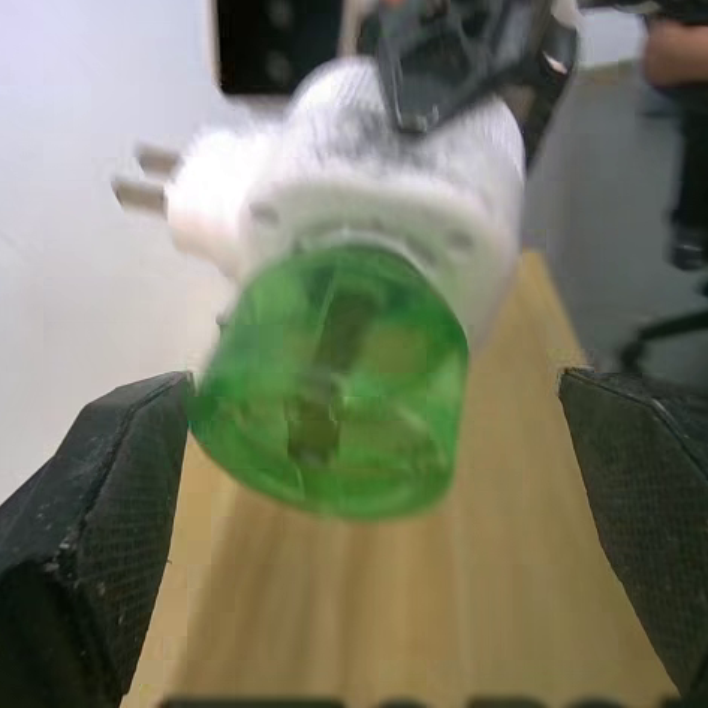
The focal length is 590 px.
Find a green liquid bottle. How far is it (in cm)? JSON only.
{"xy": [328, 400], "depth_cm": 8.6}
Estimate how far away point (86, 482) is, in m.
0.07
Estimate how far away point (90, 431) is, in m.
0.07
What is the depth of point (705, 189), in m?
0.94
